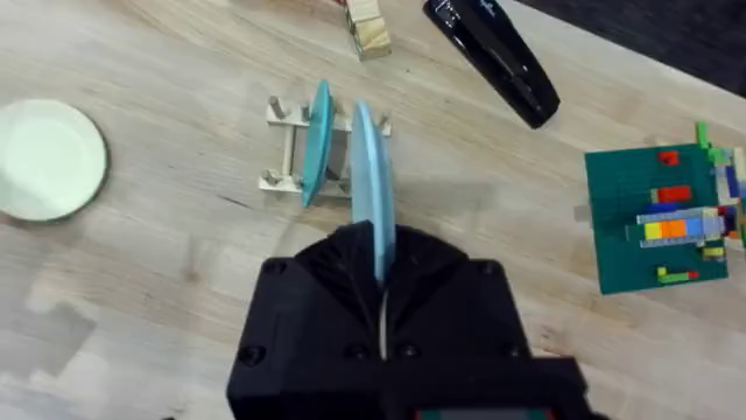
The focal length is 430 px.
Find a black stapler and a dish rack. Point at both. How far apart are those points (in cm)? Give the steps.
Black stapler: pixel (495, 53), depth ≈ 43.8 cm
Dish rack: pixel (291, 147), depth ≈ 43.3 cm
Difference in the image plane ≈ 23.0 cm
Depth difference = 43.8 − 43.3 = 0.5 cm
Total distance = √(difference in the image plane² + depth difference²) = √(23.0² + 0.5²) = 23.0 cm
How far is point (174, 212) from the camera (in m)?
0.423
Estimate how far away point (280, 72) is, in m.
0.443
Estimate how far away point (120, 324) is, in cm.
41.2
